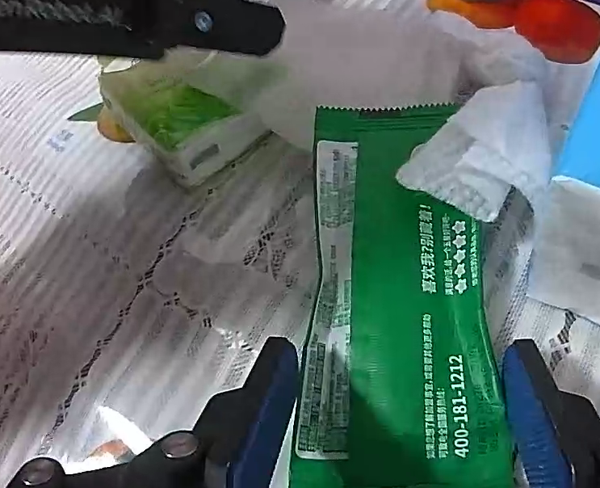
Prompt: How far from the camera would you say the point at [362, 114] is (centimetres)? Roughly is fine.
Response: 16

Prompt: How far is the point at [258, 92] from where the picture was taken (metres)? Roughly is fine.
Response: 0.17

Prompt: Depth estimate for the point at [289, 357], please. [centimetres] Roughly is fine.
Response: 11

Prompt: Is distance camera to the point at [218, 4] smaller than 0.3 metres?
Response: yes

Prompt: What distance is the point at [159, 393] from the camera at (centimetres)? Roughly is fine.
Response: 14

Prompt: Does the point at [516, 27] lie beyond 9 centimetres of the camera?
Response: yes

